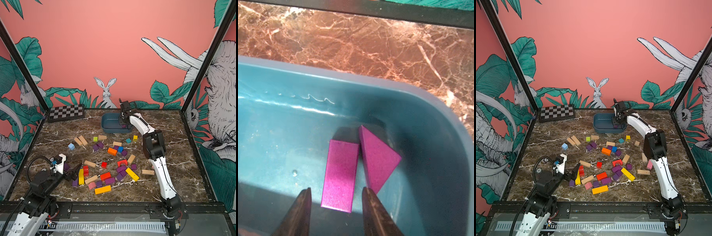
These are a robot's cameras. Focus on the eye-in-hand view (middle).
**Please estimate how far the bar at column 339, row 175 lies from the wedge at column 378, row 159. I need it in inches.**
1.4 inches

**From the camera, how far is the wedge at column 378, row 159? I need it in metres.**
0.112 metres

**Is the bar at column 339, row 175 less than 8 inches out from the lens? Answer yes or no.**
yes

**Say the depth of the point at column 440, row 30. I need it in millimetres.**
164 millimetres

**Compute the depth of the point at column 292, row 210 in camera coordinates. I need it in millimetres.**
66 millimetres

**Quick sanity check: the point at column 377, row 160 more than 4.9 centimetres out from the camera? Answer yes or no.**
yes

